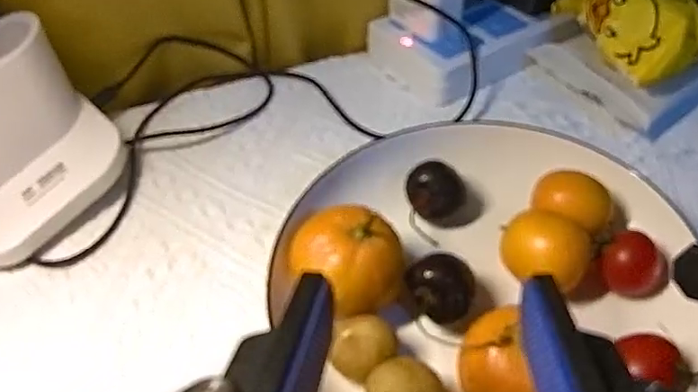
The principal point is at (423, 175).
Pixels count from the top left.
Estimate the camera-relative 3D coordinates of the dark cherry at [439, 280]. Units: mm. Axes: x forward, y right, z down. 197, 6, 46
